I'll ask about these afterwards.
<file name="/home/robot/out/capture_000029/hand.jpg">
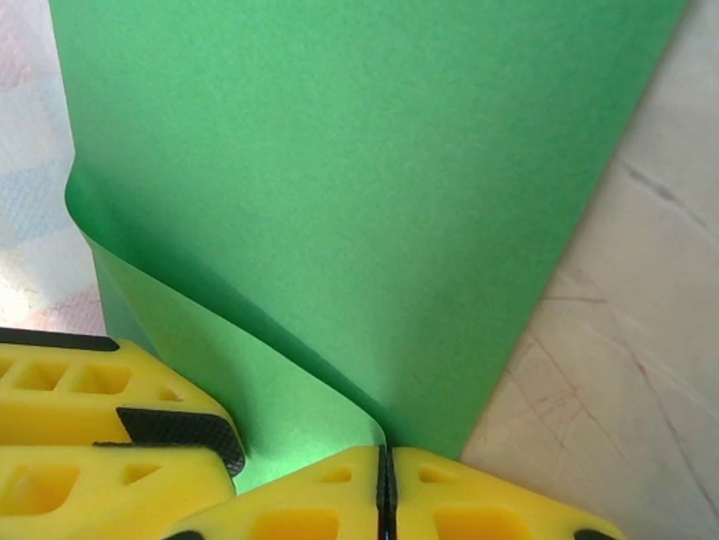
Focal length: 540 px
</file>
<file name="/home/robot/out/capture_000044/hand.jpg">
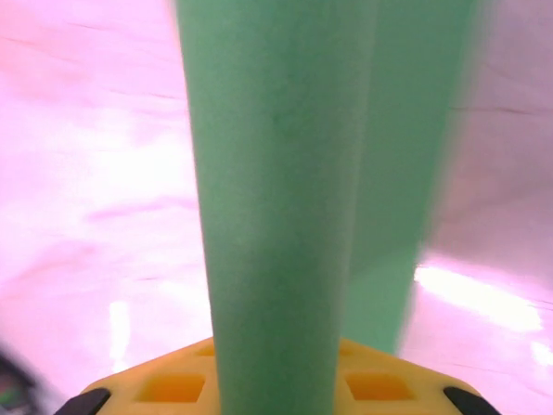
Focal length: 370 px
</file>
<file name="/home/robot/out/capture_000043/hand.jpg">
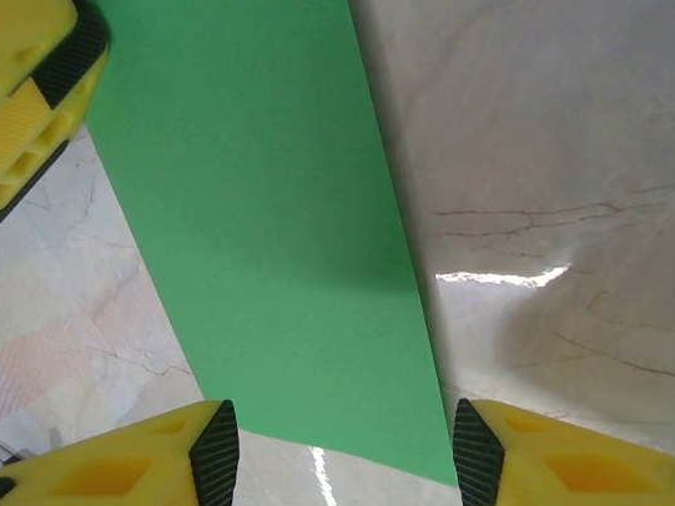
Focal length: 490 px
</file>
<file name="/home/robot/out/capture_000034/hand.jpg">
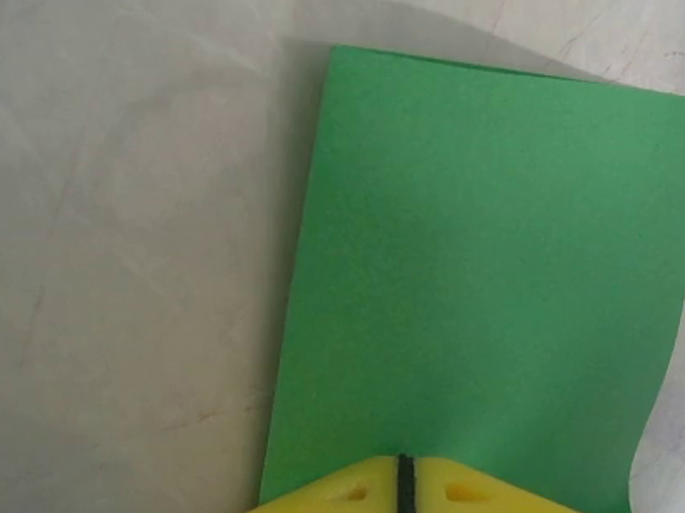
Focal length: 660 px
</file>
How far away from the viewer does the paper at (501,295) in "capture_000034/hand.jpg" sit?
About 4 inches.
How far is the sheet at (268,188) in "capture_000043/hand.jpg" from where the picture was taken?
About 5 inches.
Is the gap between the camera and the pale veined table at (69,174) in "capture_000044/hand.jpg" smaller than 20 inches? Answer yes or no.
Yes.
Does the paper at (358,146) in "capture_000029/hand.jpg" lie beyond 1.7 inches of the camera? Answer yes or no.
Yes.
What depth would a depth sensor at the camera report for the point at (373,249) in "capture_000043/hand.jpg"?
About 4 inches.
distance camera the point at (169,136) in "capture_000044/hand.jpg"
About 6 inches.
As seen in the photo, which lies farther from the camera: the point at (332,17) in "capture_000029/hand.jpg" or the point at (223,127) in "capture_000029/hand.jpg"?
The point at (223,127) in "capture_000029/hand.jpg".
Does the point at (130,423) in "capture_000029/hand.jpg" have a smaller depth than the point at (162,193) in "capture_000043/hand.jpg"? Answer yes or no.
Yes.
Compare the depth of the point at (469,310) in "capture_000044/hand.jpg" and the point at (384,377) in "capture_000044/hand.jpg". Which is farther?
The point at (469,310) in "capture_000044/hand.jpg".
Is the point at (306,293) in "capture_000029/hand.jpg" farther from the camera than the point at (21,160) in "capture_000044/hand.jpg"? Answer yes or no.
No.
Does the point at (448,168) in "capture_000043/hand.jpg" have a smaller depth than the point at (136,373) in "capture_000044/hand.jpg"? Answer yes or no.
No.
